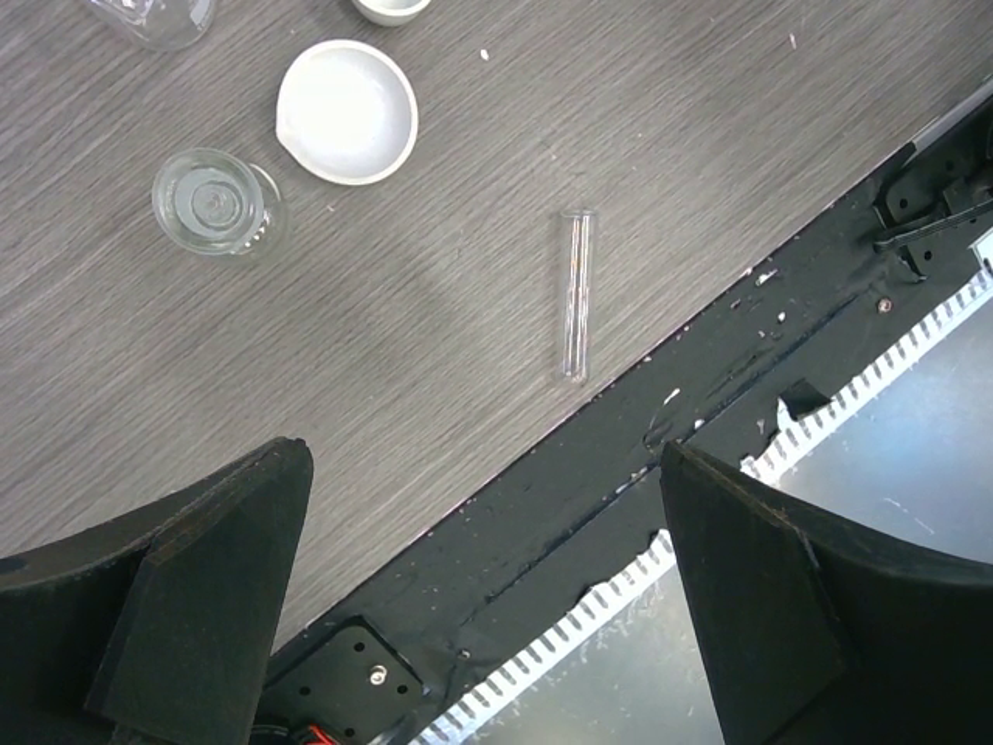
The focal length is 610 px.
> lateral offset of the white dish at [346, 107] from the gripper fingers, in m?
Probably 0.068 m to the left.
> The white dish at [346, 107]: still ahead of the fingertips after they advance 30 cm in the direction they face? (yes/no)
No
